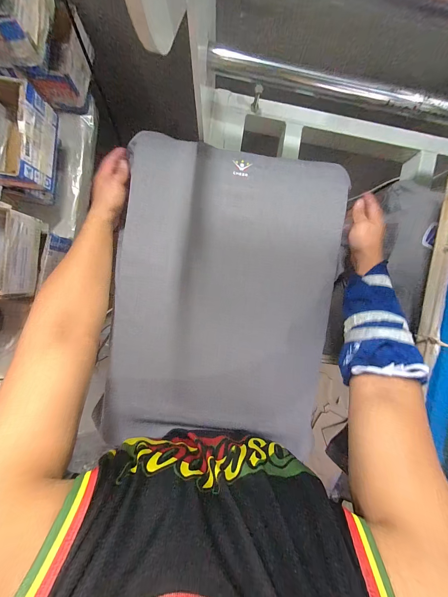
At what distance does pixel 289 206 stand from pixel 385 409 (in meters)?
0.35

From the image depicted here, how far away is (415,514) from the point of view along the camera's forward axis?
0.19 m

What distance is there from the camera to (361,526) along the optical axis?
0.19 metres

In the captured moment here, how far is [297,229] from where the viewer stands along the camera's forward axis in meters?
0.42

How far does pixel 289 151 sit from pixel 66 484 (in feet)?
2.25

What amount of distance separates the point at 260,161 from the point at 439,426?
0.55 m

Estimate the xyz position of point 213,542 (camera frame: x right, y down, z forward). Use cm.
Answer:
(-0.8, 19.1, 17.5)

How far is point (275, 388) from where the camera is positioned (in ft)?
1.43

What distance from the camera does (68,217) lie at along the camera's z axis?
0.53m

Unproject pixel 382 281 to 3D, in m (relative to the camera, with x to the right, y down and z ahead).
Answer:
(0.266, -0.029, 0.376)

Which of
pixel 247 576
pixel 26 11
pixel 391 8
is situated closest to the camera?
pixel 247 576

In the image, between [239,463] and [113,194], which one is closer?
[239,463]

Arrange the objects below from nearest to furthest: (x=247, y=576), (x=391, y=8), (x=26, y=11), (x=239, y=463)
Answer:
(x=247, y=576), (x=239, y=463), (x=26, y=11), (x=391, y=8)

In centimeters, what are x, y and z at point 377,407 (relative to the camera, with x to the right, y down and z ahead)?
(19.6, 13.9, 28.6)

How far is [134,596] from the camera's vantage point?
0.14 metres

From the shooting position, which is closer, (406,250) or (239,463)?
(239,463)

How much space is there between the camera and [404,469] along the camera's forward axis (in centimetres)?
22.9

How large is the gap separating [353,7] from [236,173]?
50.3 cm

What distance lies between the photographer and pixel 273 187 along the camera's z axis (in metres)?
0.42

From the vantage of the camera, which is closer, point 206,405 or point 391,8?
point 206,405

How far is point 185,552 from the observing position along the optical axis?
16.5 centimetres

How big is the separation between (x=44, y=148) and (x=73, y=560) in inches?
22.73

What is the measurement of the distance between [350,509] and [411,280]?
0.43m
